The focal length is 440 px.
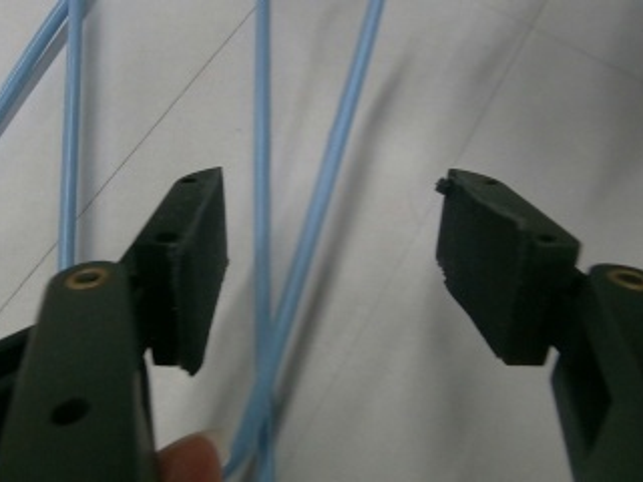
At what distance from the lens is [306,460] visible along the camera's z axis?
11.7 cm

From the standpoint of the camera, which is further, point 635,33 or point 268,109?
point 635,33

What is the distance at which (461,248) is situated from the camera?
0.10 metres

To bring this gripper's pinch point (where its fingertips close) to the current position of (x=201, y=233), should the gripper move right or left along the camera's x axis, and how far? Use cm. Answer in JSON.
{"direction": "left", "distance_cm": 2.4}

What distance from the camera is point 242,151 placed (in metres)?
0.14

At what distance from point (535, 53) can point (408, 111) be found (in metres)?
0.06

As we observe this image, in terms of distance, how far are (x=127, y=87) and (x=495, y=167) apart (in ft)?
0.42

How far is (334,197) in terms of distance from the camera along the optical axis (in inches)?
5.54

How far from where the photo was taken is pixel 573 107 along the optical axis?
158 mm

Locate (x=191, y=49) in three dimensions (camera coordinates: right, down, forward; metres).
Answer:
(-0.046, -0.069, 0.154)

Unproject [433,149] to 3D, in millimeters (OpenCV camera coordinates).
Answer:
(38, -31, 149)

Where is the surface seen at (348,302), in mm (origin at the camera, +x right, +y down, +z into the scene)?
(8, 18, 131)

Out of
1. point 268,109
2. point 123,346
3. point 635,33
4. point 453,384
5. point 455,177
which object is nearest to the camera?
point 123,346

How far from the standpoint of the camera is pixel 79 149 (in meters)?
0.14

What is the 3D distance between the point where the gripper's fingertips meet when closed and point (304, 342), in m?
0.04

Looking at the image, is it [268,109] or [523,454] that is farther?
[268,109]

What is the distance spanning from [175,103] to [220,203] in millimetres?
64

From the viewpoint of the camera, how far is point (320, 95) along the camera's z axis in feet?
0.50

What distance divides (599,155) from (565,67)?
0.121ft

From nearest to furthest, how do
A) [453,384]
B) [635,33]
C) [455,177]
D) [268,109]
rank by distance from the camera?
[455,177] < [453,384] < [268,109] < [635,33]

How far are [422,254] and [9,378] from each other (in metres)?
0.11

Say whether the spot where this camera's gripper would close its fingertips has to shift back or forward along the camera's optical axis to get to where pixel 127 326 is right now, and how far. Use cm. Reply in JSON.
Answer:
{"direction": "back", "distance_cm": 4.5}

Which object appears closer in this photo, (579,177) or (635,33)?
(579,177)

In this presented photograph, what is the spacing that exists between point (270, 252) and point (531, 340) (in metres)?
0.08

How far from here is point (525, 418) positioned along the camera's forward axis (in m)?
0.12

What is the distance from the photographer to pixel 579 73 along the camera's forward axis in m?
0.16

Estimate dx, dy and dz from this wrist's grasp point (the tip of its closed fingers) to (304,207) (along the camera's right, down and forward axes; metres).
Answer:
(-0.006, -0.006, 0.031)
